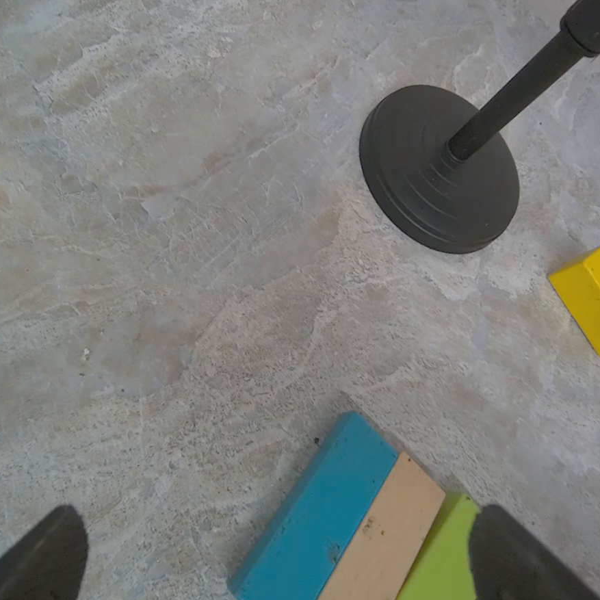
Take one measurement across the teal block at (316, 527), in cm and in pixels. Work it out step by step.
True size: about 3.2 cm
Edge pixels: (283, 505), (346, 547)
Size in pixels = sqrt((346 - 283)^2 + (547 - 505)^2) = 76 px
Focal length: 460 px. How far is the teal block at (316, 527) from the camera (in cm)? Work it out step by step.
Depth = focal length * true size / size in pixels = 460 * 3.2 / 76 = 19.4 cm
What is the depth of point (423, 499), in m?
0.209
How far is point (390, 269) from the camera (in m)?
0.264
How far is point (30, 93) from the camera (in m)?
0.234
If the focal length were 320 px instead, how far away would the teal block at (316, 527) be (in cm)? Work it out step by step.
Depth = focal length * true size / size in pixels = 320 * 3.2 / 76 = 13.5 cm
